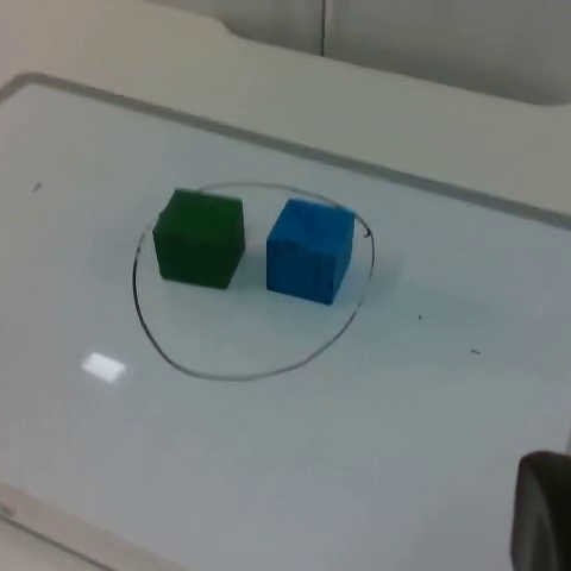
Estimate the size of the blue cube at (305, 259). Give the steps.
True size ≈ 6.8 cm
Edge pixels: (297, 297), (319, 203)
Size in the image = √((319 - 297)² + (297 - 203)²) = 97 px
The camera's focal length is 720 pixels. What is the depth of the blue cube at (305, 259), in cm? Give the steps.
Distance from the camera = focal length × true size / size in the image = 720 × 6.8 / 97 = 50.5 cm
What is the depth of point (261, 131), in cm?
66.8
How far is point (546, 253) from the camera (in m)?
0.554
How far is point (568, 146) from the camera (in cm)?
65.4
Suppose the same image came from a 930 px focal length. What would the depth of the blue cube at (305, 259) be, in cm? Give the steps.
Distance from the camera = focal length × true size / size in the image = 930 × 6.8 / 97 = 65.2 cm
